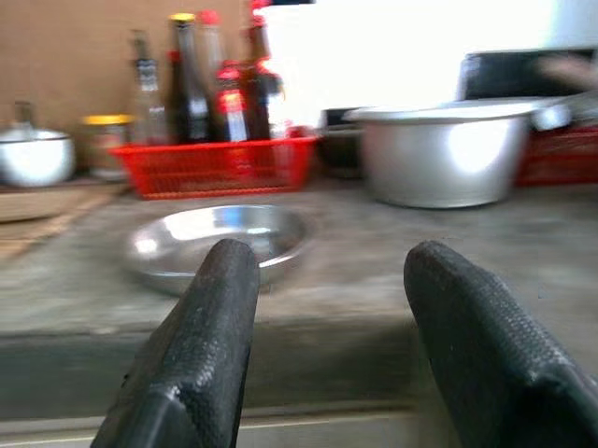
Judging by eye, point (73, 223) is 0.477 m from the camera.
In this photo, of point (418, 133) and point (380, 401), the one closer to the camera is point (380, 401).
In this image, the depth of point (402, 96) is roughly 0.743 m.
The range from the camera to point (209, 304) is 0.069 m.
From where the picture was taken, point (298, 347) is about 0.257 m away.
The distance between the camera and point (207, 105) comes out to 0.575 m.
